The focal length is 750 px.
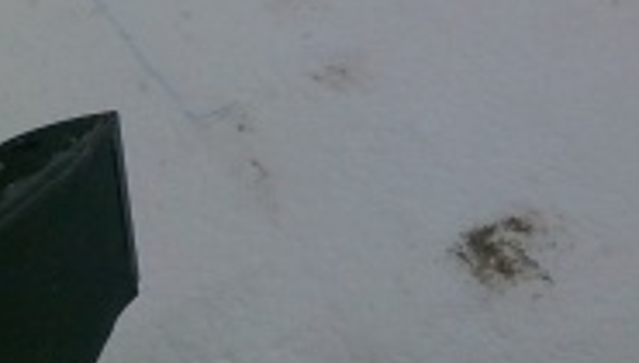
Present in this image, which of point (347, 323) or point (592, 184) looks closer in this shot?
point (347, 323)

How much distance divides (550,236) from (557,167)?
0.02m

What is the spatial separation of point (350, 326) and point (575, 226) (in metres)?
0.06

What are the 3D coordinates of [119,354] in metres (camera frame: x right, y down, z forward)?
(-0.040, 0.035, 0.163)

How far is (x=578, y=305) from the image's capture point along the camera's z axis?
0.555 feet

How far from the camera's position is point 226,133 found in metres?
0.20

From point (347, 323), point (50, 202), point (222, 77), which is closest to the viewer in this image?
point (50, 202)

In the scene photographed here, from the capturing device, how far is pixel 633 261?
17.7 centimetres

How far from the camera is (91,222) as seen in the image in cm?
8.6

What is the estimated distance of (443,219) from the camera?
0.609 feet

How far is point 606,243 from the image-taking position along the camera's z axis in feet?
0.59

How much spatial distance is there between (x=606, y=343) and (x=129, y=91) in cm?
14.1

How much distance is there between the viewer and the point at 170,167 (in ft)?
0.65

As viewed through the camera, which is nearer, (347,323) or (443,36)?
(347,323)

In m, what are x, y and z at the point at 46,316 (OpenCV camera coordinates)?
(-0.026, 0.013, 0.078)

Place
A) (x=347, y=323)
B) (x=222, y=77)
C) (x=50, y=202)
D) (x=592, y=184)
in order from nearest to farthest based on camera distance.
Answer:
(x=50, y=202) < (x=347, y=323) < (x=592, y=184) < (x=222, y=77)

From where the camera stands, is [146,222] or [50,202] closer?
[50,202]

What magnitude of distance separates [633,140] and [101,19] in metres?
0.16

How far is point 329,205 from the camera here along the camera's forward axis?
18.9cm

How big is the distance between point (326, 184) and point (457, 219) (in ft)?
0.11

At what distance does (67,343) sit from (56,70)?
0.15 m

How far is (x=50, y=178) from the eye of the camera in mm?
78

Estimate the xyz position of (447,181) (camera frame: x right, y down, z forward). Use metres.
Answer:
(0.033, 0.000, 0.193)
